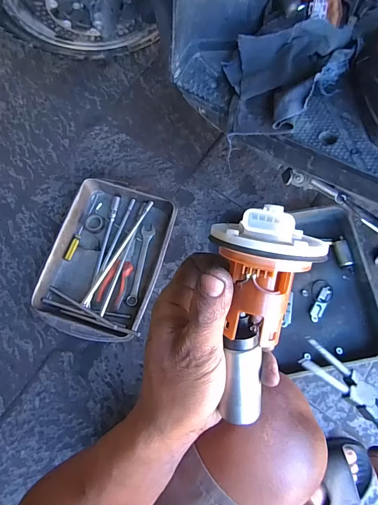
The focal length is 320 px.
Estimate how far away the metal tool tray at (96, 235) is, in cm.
75.2
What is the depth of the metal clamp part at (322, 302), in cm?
74.1
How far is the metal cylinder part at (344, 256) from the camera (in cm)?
75.8
